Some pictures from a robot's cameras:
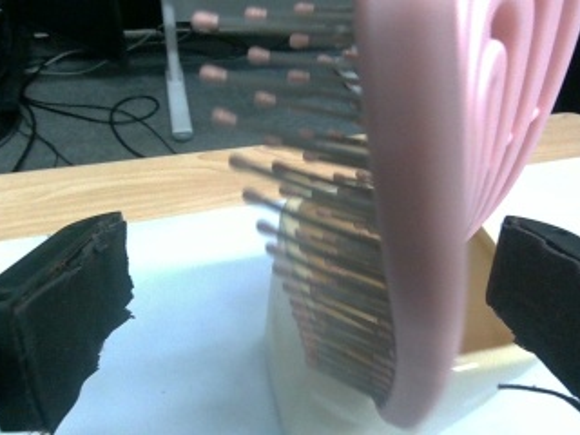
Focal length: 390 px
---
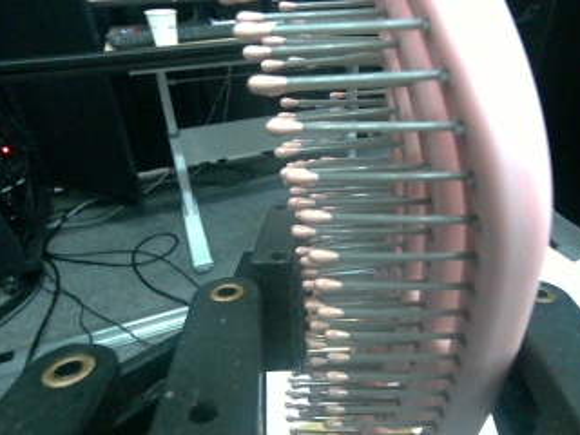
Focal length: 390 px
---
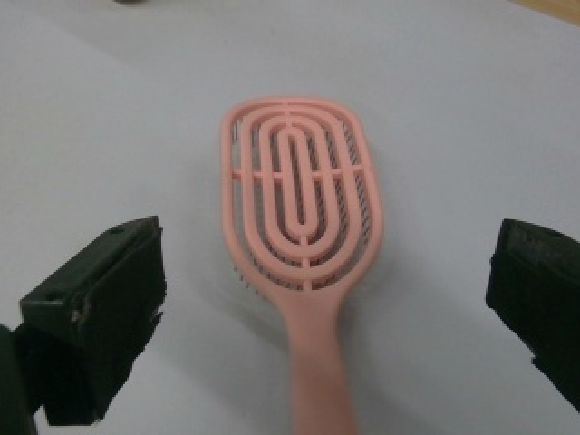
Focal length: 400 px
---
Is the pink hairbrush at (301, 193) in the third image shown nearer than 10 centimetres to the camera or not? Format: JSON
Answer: {"value": false}
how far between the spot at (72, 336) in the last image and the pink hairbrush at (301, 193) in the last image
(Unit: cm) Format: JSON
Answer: {"value_cm": 13.7}
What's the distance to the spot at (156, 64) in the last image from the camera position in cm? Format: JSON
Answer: {"value_cm": 26.5}
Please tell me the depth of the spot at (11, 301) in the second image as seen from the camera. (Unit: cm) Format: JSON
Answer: {"value_cm": 134.1}
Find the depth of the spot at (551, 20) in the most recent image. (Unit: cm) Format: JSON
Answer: {"value_cm": 31.0}
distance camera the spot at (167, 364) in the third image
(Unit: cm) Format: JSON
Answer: {"value_cm": 17.7}
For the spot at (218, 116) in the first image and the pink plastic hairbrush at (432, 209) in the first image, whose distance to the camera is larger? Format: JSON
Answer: {"value": "spot at (218, 116) in the first image"}
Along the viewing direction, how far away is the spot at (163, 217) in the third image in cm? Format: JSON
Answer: {"value_cm": 21.1}
